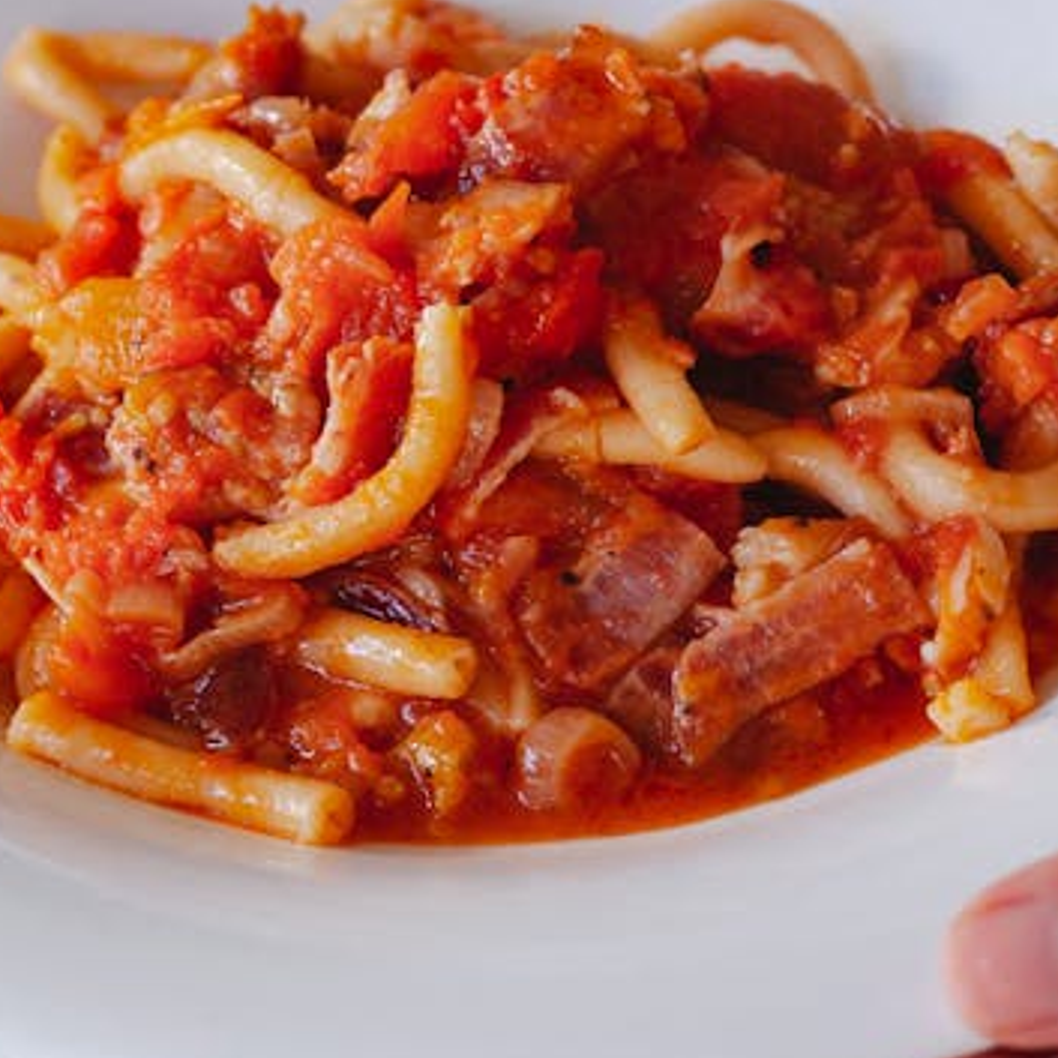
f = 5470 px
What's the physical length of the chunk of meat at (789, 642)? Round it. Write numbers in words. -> Four centimetres.
